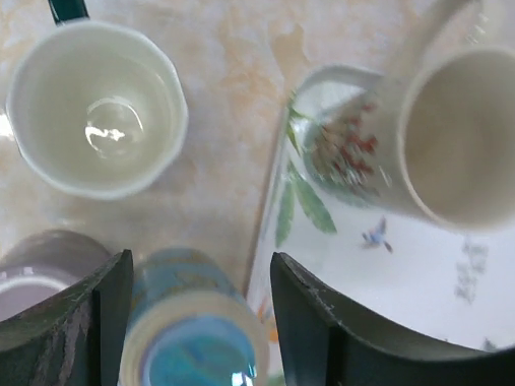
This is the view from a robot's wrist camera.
Which side should I shove the mug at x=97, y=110 from, left or right, so it slides out of the frame across the closer side edge? Answer: right
If the robot turns its camera a little to the right, does the leaf-patterned tray at x=460, y=290 move toward the middle of the view? Answer: yes
